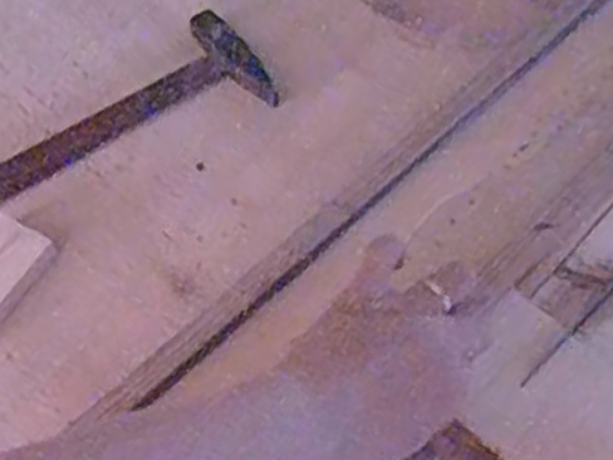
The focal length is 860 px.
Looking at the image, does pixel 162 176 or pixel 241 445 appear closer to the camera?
pixel 241 445

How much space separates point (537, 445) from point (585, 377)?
54 mm

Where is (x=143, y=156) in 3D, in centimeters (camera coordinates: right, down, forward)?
(-11.5, -5.2, 60.6)

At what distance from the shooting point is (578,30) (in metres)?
0.64

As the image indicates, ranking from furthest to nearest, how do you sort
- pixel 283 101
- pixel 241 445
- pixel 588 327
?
1. pixel 283 101
2. pixel 588 327
3. pixel 241 445

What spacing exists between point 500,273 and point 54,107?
0.33m

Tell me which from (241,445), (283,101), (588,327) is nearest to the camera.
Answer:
(241,445)

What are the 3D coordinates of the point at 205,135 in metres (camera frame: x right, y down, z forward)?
(-0.072, -0.068, 0.612)

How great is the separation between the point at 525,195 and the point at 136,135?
27.3 cm

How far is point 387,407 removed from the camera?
51.8 centimetres

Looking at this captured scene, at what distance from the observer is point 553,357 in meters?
0.53

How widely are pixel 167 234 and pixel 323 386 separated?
0.497ft

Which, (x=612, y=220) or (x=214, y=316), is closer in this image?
(x=214, y=316)

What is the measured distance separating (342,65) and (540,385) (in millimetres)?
267

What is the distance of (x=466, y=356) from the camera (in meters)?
0.53

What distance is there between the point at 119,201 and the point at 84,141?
53mm

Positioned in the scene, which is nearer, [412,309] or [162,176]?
[412,309]

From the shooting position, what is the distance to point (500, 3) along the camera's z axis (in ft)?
2.18

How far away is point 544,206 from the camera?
0.58 meters

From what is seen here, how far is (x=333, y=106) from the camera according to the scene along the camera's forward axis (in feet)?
2.00

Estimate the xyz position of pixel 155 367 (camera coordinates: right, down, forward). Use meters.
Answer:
(-0.087, 0.079, 0.493)

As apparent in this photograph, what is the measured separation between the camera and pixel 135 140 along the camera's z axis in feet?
2.00

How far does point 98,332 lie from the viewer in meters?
0.54
